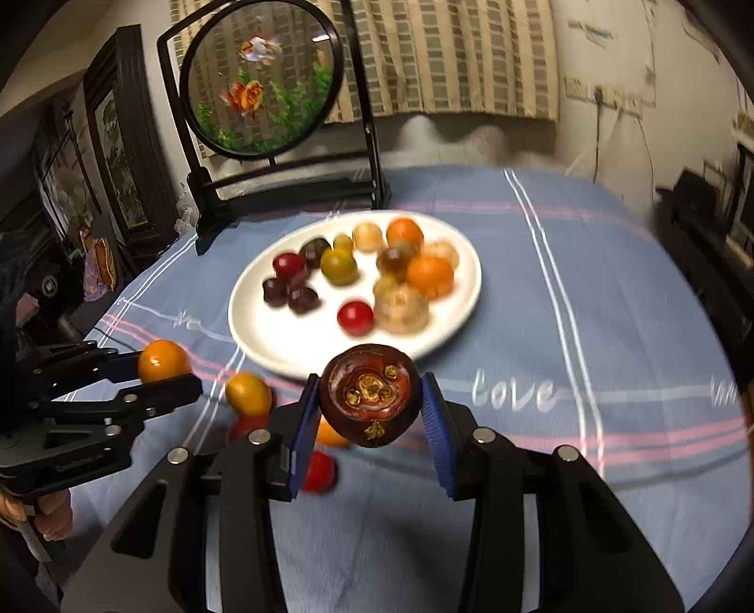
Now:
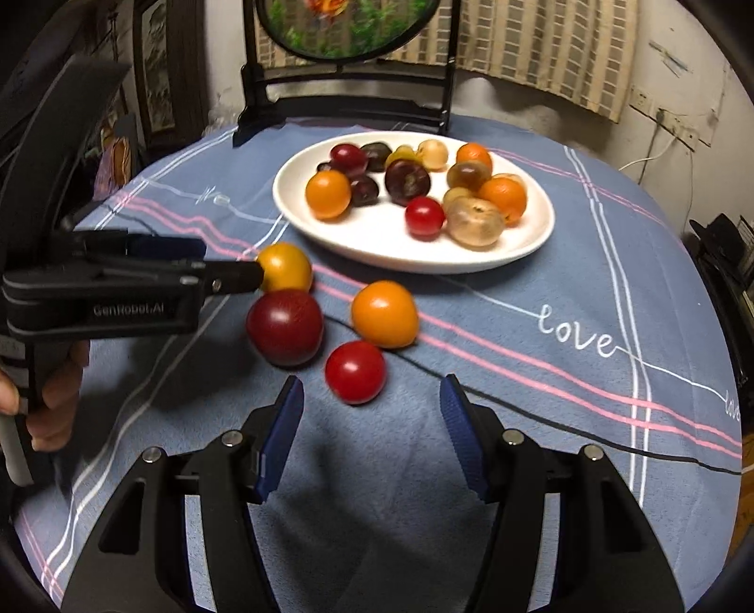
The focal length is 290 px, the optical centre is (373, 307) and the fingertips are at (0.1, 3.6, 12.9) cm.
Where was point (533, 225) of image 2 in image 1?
[463, 289]
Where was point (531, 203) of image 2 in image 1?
[462, 263]
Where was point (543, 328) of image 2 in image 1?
[476, 399]
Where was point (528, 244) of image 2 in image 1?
[459, 313]
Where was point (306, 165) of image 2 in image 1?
[254, 282]
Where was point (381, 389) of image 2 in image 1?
[332, 485]
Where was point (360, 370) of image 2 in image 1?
[317, 474]
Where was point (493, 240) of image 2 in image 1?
[420, 324]
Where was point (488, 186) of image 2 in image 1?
[413, 266]
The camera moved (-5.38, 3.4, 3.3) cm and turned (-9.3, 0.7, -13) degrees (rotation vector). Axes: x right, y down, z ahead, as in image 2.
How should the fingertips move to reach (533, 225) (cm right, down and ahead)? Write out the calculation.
Match in image 1: (463, 289)
Lens distortion: too large to triangulate
Estimated depth ≈ 21.7 cm
Right of the camera ≈ 13.9 cm
Down from the camera ≈ -7.2 cm
From the fingertips = (right, down, depth) − fingertips = (13.9, -7.2, 21.7) − (0.1, 3.6, 12.9) = (13.8, -10.8, 8.8) cm
Between the fingers? no
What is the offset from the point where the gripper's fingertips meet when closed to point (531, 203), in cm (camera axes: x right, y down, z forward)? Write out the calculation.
Match in image 1: (462, 263)
Lens distortion: too large to triangulate
Estimated depth ≈ 23.5 cm
Right of the camera ≈ 15.2 cm
Down from the camera ≈ -10.0 cm
From the fingertips = (right, down, depth) − fingertips = (15.2, -10.0, 23.5) − (0.1, 3.6, 12.9) = (15.1, -13.6, 10.6) cm
Between the fingers? no
